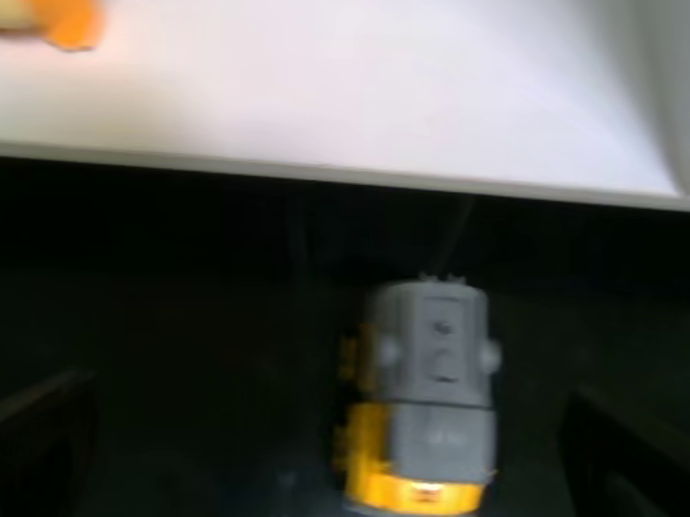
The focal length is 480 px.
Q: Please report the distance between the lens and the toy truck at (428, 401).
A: 19.1 centimetres
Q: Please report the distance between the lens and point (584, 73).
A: 23.8 centimetres
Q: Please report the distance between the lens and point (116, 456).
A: 22.6 centimetres
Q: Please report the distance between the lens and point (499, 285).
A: 29.0 centimetres
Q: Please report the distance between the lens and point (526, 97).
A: 22.7 centimetres
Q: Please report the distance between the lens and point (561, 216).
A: 31.3 centimetres
